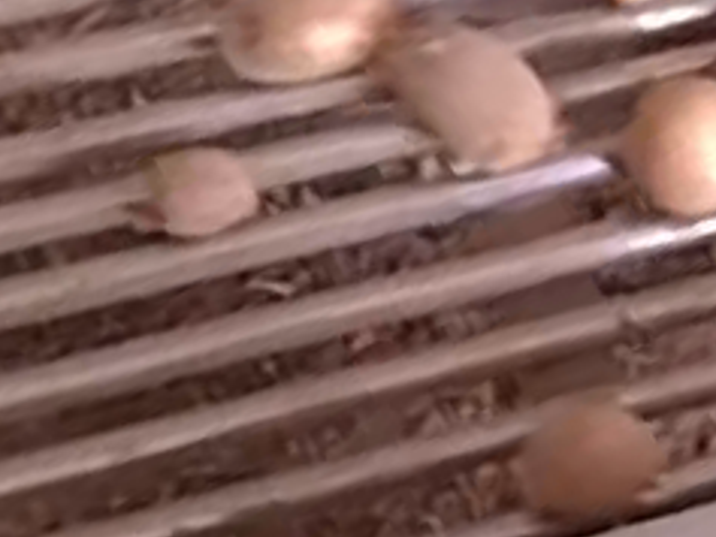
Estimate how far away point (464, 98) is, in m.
0.680
